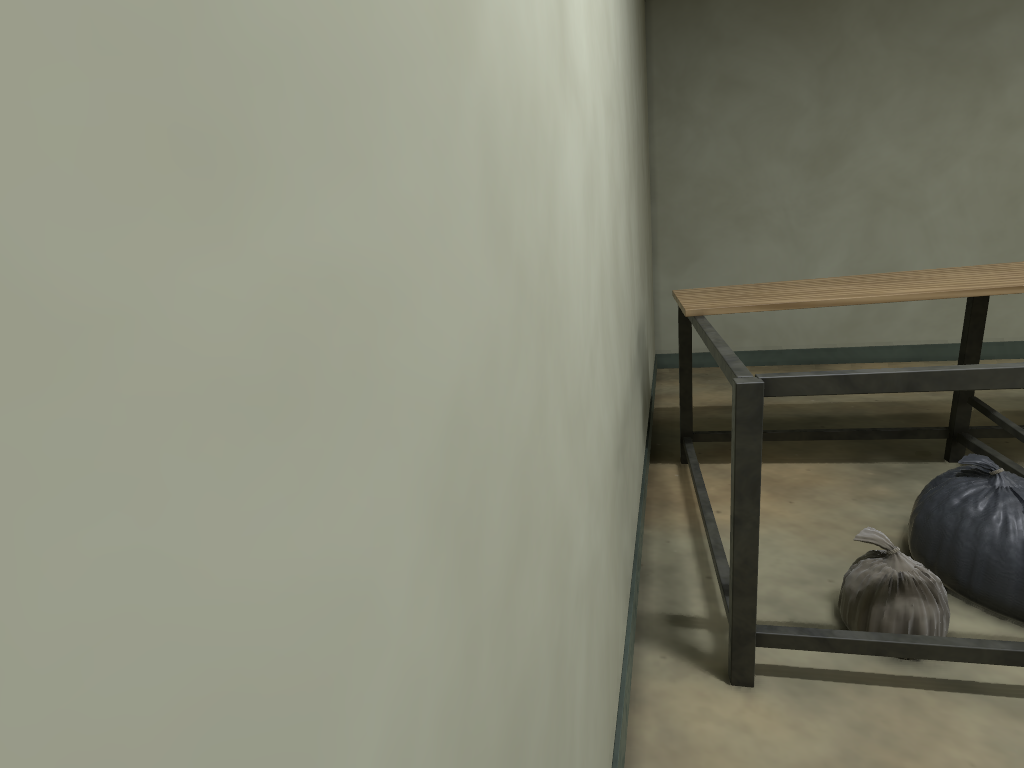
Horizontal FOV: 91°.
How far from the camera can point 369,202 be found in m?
0.23

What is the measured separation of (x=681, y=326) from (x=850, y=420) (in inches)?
48.70

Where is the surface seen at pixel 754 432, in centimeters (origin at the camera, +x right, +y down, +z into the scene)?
(51.3, 10.3, 106.2)

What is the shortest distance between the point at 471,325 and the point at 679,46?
12.770 feet

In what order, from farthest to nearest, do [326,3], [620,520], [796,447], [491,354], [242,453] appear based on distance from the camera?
1. [796,447]
2. [620,520]
3. [491,354]
4. [326,3]
5. [242,453]

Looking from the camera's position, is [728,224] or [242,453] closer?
[242,453]

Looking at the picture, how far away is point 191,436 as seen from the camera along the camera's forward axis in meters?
0.14

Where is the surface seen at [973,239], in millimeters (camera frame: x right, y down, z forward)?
(2944, -922, 3205)

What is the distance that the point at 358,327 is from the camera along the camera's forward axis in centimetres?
21.9

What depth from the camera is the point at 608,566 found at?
39.68 inches

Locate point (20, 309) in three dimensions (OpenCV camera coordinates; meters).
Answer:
(-0.103, -0.016, 0.106)

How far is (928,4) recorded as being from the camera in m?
2.94

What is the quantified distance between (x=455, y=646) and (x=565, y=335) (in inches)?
16.43

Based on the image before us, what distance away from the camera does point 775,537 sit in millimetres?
1812

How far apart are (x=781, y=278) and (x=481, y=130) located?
3798 mm

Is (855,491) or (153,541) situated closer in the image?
(153,541)

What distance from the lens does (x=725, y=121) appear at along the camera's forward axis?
3.39 meters

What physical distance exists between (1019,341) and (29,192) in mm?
4678

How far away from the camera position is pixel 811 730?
1.14 metres

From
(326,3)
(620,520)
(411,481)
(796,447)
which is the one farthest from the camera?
(796,447)

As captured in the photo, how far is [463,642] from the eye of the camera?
1.050ft

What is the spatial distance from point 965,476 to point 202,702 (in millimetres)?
2038

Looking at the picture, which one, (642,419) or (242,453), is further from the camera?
(642,419)
